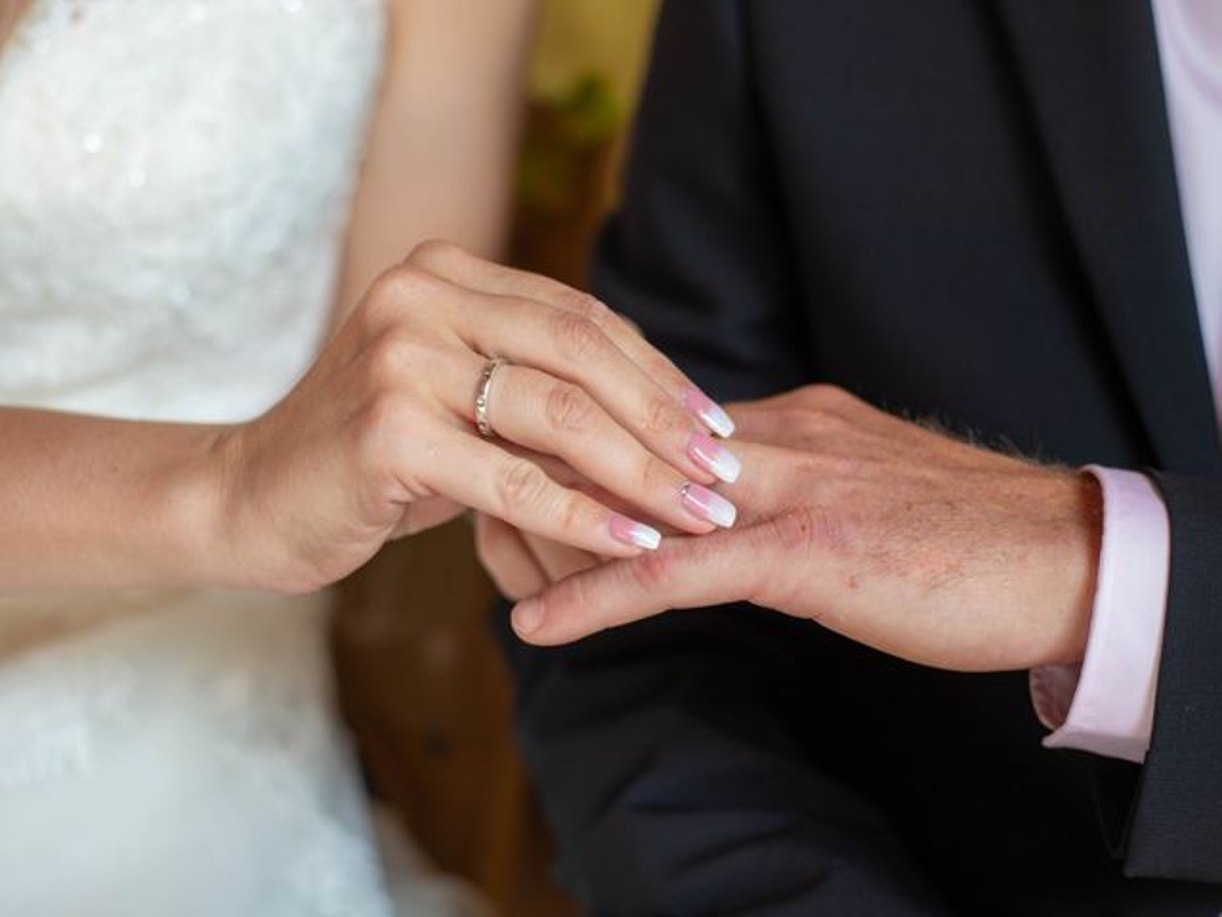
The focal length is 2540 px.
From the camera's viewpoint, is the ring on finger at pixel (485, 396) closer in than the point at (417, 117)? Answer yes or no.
yes
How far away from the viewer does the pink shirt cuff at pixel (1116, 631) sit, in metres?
The pink shirt cuff at pixel (1116, 631) sits about 0.659 metres away.
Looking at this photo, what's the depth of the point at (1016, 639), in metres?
Looks like 0.662 metres.
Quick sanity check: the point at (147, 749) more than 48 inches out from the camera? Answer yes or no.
no
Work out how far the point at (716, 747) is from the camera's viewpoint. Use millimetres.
That's 789 millimetres.
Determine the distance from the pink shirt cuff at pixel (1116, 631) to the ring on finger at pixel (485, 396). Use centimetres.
approx 17.4 centimetres
